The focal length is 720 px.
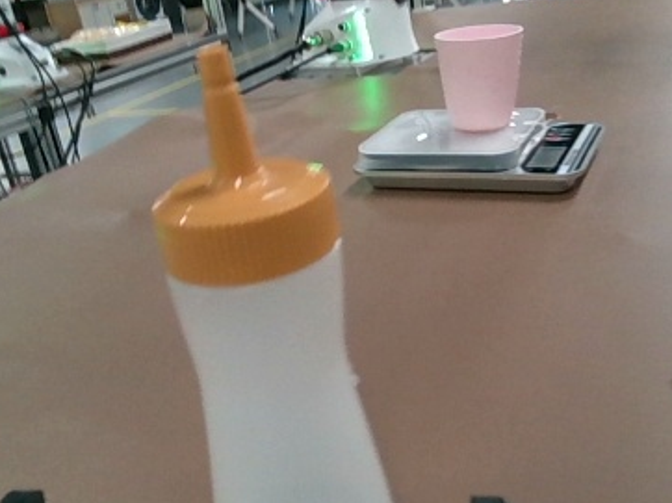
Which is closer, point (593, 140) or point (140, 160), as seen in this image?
point (593, 140)

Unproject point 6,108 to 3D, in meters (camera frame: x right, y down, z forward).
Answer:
(-0.703, -0.305, 1.501)

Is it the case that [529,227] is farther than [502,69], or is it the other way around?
[502,69]

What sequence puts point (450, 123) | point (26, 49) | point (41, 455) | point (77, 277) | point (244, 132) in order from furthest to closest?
point (26, 49) → point (450, 123) → point (77, 277) → point (41, 455) → point (244, 132)

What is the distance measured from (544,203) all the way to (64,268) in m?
0.396

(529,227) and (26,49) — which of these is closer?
(529,227)

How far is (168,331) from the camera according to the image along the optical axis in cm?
46.7

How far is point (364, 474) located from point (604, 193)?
1.367 feet

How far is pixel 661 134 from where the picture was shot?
68.9cm

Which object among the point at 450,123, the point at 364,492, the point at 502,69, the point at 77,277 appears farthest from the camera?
the point at 450,123

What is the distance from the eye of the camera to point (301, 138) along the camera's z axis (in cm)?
86.2

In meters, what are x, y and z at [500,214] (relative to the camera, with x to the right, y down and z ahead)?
(0.128, -0.029, 0.566)

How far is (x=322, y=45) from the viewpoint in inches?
47.41

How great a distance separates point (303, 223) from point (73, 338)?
34.0cm

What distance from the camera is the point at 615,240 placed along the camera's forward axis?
0.498 m

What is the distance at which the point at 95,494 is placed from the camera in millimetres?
332

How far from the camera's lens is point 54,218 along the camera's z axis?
0.718 metres

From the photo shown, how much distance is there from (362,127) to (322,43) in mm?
393

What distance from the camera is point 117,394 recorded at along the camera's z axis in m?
0.407

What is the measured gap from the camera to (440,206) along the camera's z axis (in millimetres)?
600

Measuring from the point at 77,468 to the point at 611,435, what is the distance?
0.254 m

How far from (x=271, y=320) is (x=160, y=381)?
9.46 inches

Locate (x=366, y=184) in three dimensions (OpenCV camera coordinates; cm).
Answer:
(2.8, -6.2, 67.3)
